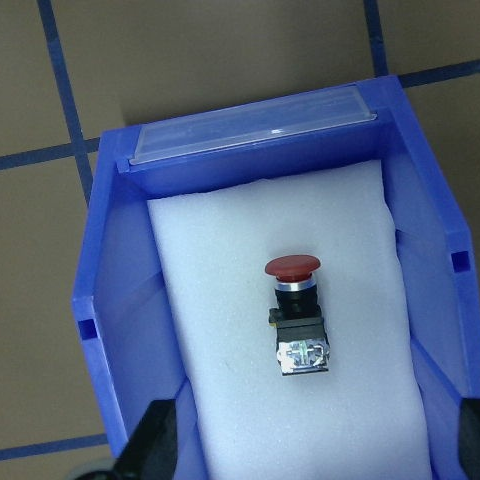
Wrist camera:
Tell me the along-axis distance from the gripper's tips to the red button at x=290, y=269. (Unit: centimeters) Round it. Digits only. 15
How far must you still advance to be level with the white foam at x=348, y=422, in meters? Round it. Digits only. 0.18
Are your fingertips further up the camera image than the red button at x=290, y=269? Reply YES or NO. NO
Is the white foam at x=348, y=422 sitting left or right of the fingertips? right
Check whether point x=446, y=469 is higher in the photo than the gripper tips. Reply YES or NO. NO
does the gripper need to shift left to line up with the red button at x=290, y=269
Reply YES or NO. YES
